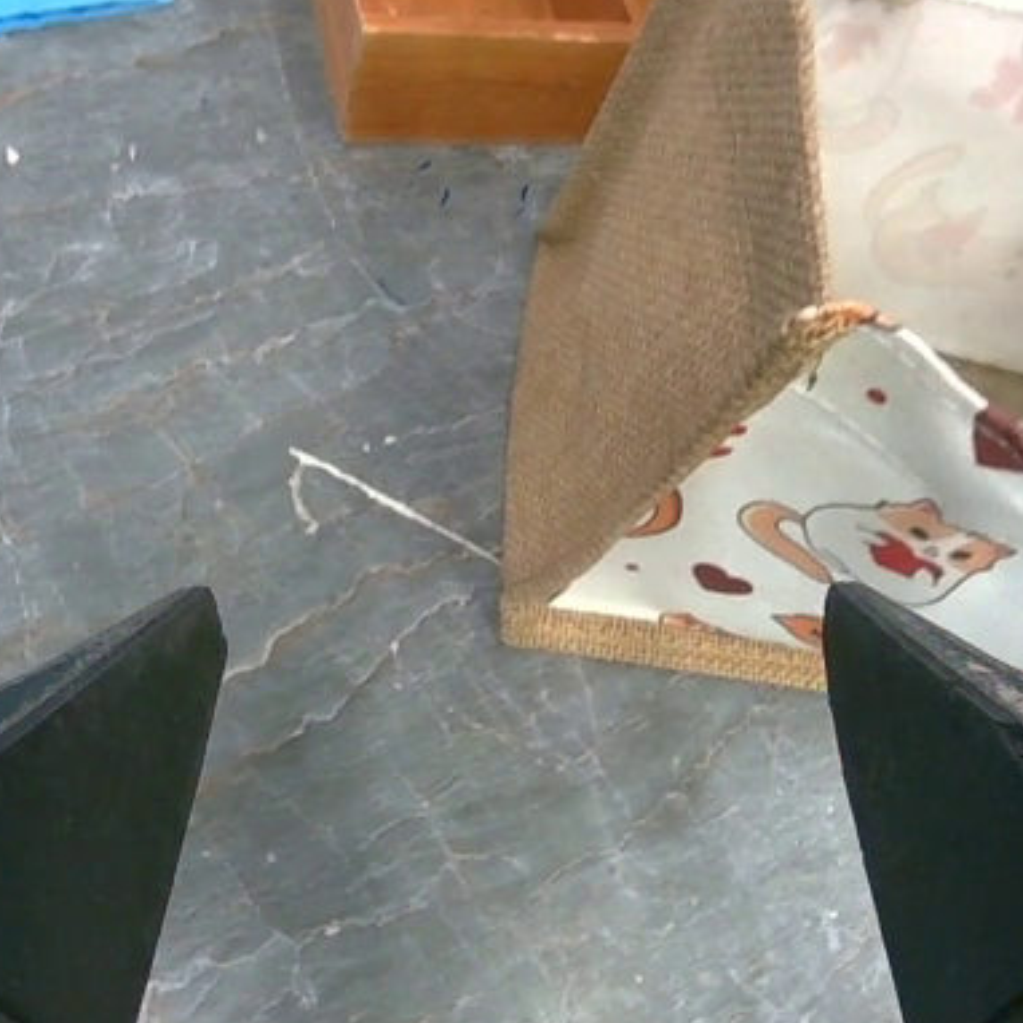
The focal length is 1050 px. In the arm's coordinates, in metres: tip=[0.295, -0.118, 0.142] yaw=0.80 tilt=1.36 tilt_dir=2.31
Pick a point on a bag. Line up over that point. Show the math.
Bag: at (735, 437)
Going straight down, the gripper lands at: (386, 780)
Error right in the picture ~ 0.044 m
Error up in the picture ~ 0.041 m
Picture right, in the arm's axes = (cos(yaw), sin(yaw)) = (cos(0.80), sin(0.80)) = (0.697, 0.717)
Picture up, in the arm's axes = (-sin(yaw), cos(yaw)) = (-0.717, 0.697)
Move = error right * picture right + error up * picture up = 0.044 * (0.697, 0.717) + 0.041 * (-0.717, 0.697) = (0.001, 0.060) m
New position = tip + move = (0.295, -0.118) + (0.001, 0.060) = (0.296, -0.058) m
Length of the move = sqrt(0.001**2 + 0.060**2) = 0.060 m
Already lined up (within 0.02 m)? 0.060 >= 0.02, so no
